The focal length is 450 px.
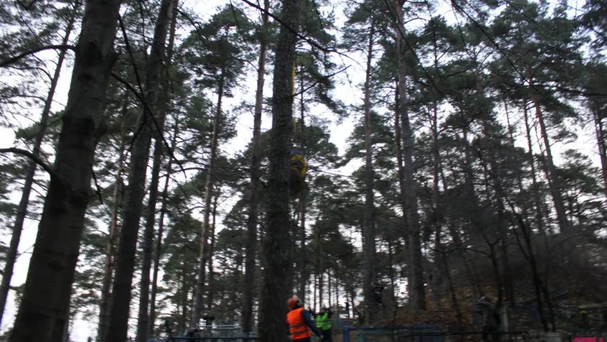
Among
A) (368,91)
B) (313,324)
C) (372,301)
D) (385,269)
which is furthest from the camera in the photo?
(385,269)

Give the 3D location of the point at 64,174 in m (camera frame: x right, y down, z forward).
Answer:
(-1.23, 0.02, 2.33)

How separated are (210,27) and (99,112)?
215cm

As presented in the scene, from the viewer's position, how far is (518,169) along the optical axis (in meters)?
14.6

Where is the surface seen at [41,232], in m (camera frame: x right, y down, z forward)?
(-1.29, 0.30, 2.24)

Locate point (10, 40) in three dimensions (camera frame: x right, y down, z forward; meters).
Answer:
(-2.53, -1.13, 3.90)

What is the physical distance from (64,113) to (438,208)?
1154 cm

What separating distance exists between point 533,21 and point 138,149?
8.74 metres

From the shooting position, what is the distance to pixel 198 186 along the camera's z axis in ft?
71.2

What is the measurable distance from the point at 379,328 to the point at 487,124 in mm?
11594

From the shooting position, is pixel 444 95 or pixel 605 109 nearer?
pixel 444 95

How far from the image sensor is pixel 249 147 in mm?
17594

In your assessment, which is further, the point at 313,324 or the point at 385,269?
the point at 385,269

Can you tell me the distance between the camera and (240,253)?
31.6 m

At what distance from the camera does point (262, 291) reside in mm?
6984

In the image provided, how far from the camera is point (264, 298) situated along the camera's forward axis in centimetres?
691

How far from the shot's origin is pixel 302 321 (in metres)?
7.10

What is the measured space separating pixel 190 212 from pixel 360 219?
49.9ft

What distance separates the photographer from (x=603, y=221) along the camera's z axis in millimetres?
13742

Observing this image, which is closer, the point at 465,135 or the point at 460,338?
the point at 460,338

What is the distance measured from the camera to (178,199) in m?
8.20

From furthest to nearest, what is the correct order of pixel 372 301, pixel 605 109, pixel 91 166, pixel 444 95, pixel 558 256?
pixel 372 301
pixel 558 256
pixel 605 109
pixel 444 95
pixel 91 166

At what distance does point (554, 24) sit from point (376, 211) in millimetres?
17878
